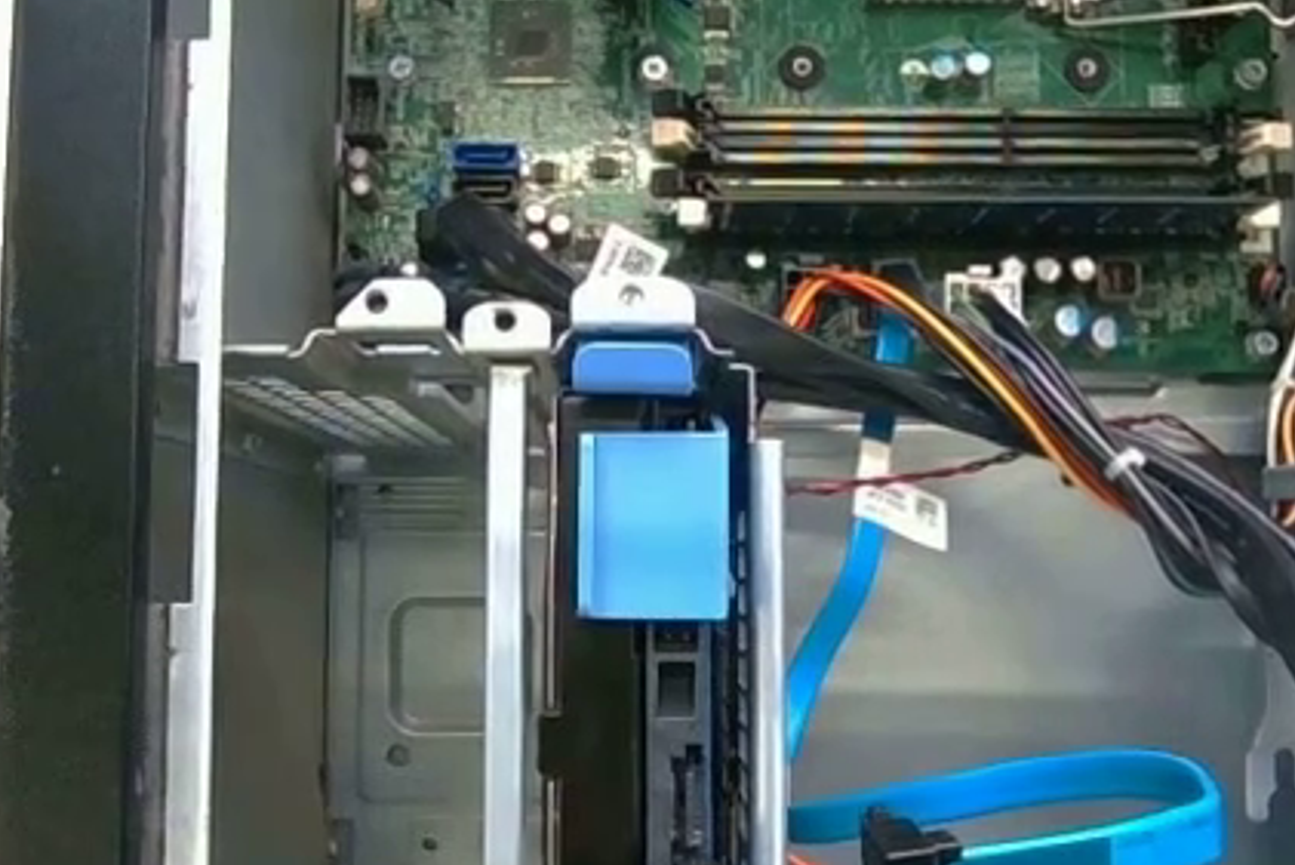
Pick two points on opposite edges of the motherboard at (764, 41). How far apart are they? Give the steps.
Physical size: about 24.3 cm
Edge pixels: (352, 34), (1275, 51)
Apparent size = sqrt((1275 - 352)^2 + (51 - 34)^2) = 923 px
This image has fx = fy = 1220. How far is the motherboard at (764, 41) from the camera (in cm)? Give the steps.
Depth = focal length * physical size / apparent size = 1220 * 24.3 / 923 = 32.1 cm
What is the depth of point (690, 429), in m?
0.179
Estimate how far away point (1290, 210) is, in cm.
32.1
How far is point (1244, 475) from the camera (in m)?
0.313
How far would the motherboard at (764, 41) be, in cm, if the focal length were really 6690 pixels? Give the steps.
Depth = focal length * physical size / apparent size = 6690 * 24.3 / 923 = 176.1 cm
